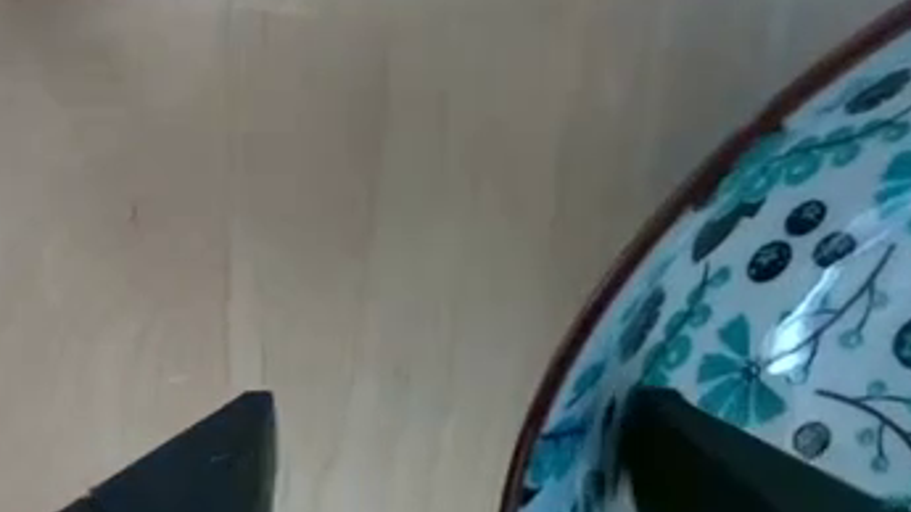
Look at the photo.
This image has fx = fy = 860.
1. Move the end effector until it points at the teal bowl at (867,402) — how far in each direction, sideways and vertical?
right: 5.8 centimetres and up: 0.2 centimetres
